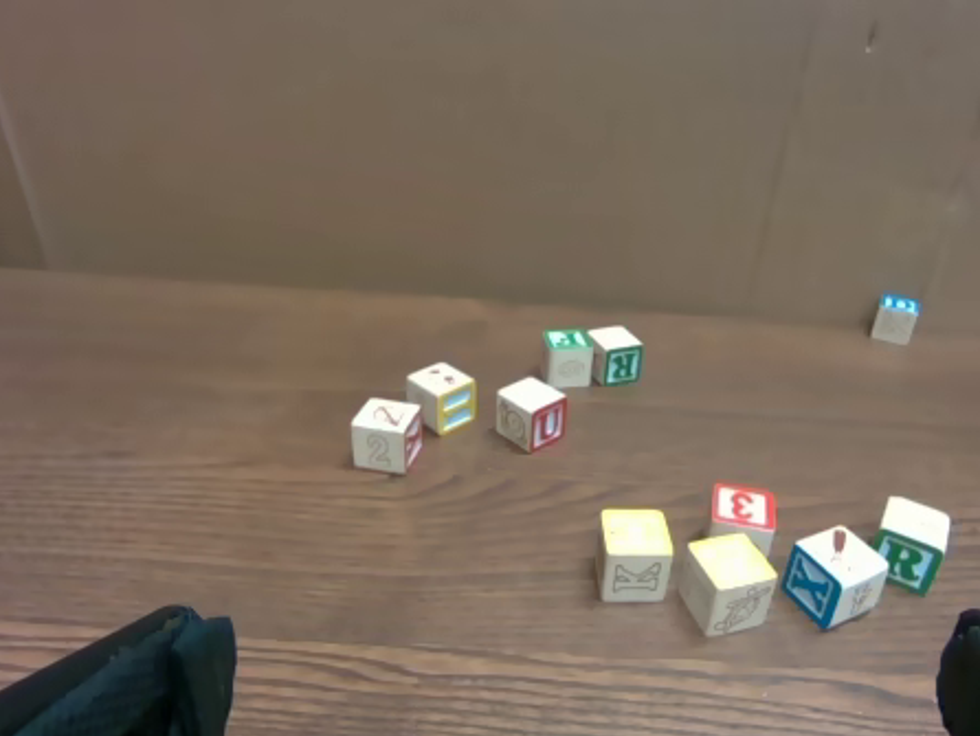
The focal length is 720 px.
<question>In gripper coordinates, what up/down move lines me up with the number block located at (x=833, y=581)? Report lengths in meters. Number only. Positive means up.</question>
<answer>-0.136</answer>
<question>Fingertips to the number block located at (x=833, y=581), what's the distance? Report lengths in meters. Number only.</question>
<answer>0.251</answer>
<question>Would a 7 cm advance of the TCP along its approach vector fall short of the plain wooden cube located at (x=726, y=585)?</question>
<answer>Yes</answer>
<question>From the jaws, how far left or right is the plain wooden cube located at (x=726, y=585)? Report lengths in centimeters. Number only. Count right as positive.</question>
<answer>+7.0</answer>
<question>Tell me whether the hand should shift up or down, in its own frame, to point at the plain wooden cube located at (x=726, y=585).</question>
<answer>down</answer>
